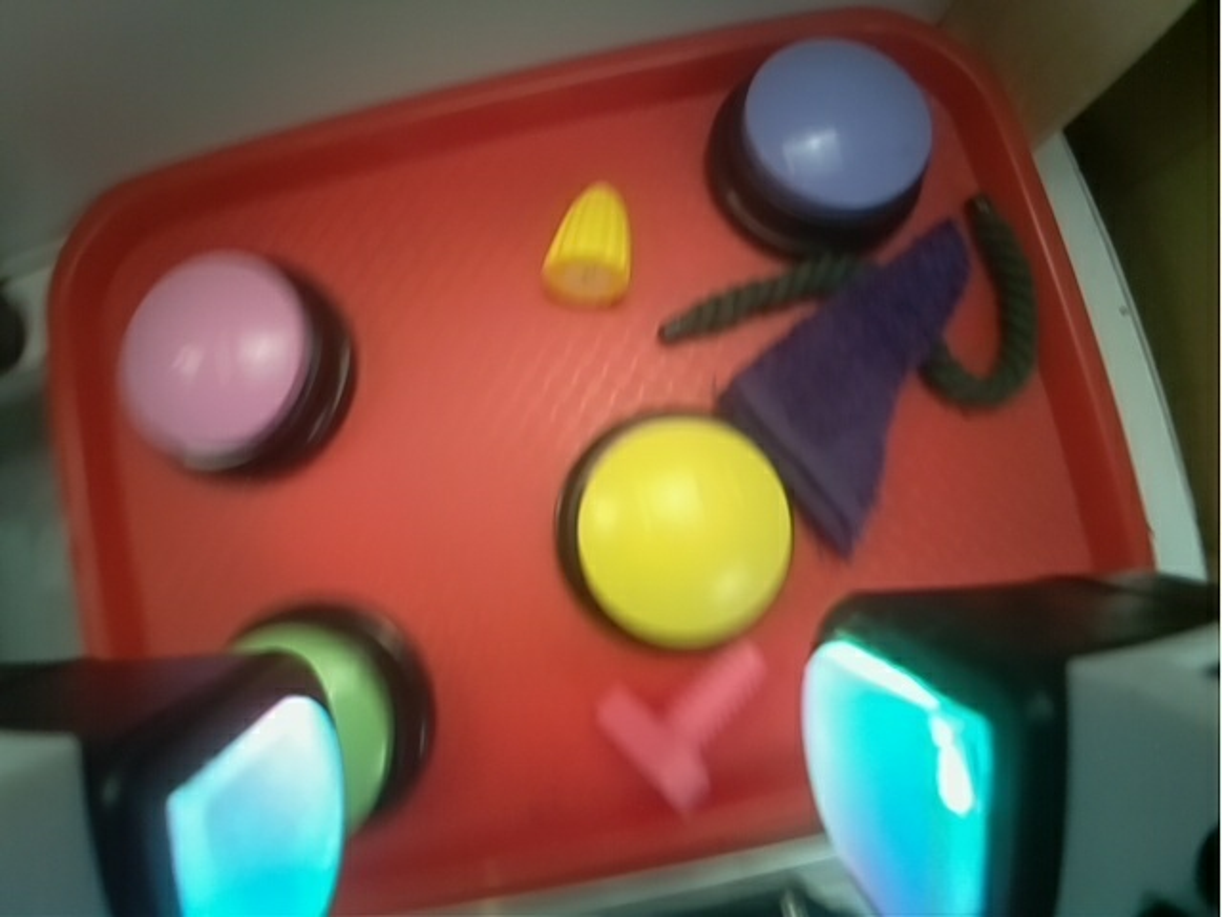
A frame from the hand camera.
<question>Could you tell me the width of the small yellow ribbed corn-like toy @ 587,266?</question>
<answer>roughly 29 mm</answer>
<question>Edge to edge, how wide is the yellow button @ 684,526?</question>
<answer>roughly 74 mm</answer>
<question>For a two-finger grasp, how wide is the pink button @ 214,362?</question>
<answer>roughly 76 mm</answer>
